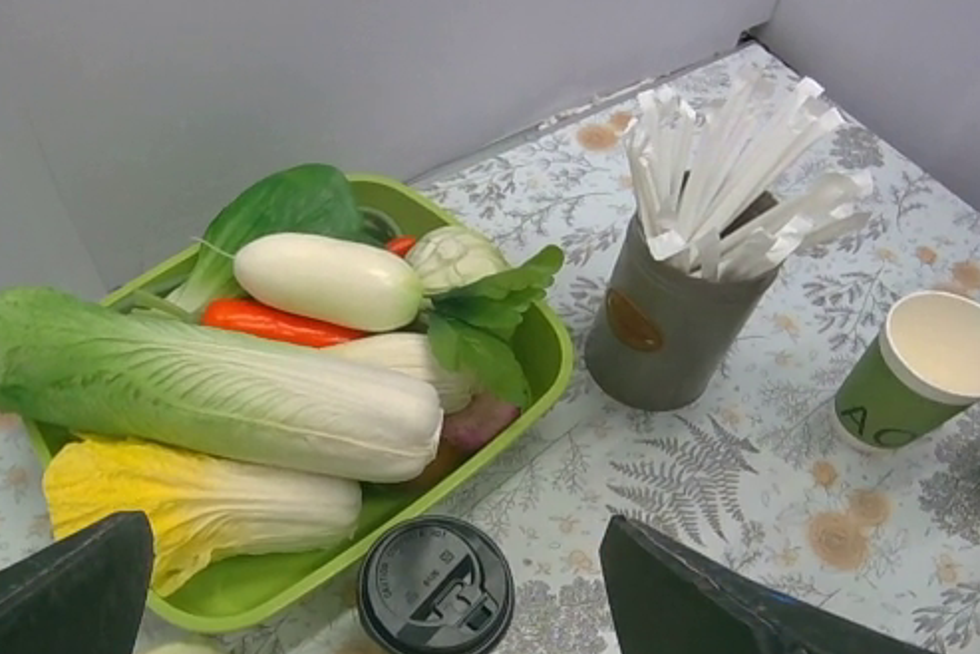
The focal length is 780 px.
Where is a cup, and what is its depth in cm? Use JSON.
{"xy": [945, 354], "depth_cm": 52.8}
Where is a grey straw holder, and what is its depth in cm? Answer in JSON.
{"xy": [666, 325], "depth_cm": 54.1}
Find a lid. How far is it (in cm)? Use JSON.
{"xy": [436, 587], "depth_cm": 43.7}
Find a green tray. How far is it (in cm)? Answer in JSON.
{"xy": [243, 591], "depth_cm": 53.9}
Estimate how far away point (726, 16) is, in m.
0.842
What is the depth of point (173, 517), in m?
0.471
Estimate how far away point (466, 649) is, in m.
0.422
